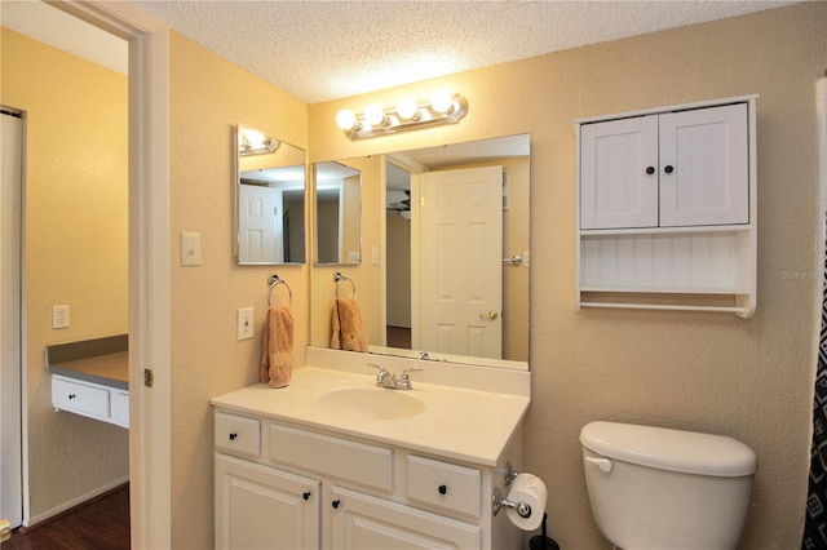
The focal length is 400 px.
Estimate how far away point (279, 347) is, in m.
1.760
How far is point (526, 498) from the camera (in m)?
1.174
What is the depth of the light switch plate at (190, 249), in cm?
149.0
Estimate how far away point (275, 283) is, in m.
1.851
